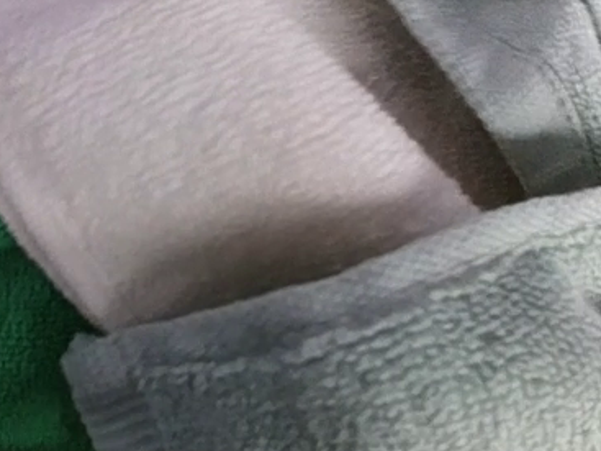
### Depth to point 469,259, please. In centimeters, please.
7.0 cm

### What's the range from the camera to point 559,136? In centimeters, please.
8.9 cm

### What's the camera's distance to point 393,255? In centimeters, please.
7.0 cm

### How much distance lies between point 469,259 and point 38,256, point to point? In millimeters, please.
59 mm

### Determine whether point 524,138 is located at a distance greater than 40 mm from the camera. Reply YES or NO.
YES

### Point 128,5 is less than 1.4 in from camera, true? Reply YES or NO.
NO

